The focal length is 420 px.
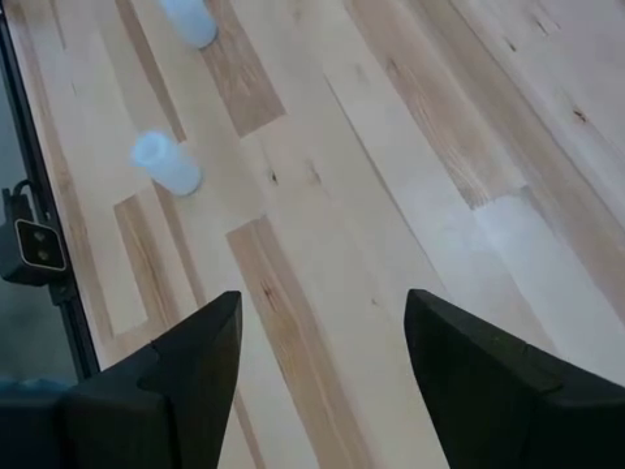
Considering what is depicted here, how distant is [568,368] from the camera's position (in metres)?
0.068

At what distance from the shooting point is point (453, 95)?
0.340 meters

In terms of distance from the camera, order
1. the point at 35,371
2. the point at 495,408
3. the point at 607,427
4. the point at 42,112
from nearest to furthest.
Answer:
1. the point at 607,427
2. the point at 495,408
3. the point at 42,112
4. the point at 35,371

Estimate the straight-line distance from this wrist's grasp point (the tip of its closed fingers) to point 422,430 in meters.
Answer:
0.219

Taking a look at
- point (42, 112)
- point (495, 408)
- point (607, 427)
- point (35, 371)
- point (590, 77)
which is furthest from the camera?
point (35, 371)

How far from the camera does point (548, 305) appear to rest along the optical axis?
291 millimetres

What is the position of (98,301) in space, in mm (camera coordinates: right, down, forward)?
(-185, 58, 351)

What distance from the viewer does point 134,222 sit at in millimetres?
364

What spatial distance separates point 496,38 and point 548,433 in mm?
360

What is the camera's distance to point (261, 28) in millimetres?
390

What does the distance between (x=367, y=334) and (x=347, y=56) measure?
23.3 cm

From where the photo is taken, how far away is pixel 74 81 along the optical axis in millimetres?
419

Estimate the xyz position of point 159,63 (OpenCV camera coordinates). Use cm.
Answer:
(-15.0, -16.8, 40.4)

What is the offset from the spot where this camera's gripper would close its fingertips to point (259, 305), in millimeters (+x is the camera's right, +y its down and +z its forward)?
(-45, 36, 216)

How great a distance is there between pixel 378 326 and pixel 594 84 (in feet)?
0.785

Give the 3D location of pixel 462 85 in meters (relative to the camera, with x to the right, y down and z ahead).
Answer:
(0.118, -0.118, 0.340)

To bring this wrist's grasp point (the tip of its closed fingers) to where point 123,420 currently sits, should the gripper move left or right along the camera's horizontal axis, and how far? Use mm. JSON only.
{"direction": "left", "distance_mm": 24}

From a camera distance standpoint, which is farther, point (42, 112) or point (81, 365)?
point (42, 112)

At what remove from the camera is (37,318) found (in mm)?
1220

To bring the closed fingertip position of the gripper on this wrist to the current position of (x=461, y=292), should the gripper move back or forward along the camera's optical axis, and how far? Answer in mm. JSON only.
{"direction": "forward", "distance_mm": 193}

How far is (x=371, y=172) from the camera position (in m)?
0.336

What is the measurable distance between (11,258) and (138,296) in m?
0.101

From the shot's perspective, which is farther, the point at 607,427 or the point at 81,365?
the point at 81,365

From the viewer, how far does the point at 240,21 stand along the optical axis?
397 millimetres

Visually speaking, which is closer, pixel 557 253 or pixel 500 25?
pixel 557 253

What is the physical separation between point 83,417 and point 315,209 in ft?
0.991

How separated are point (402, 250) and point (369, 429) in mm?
128
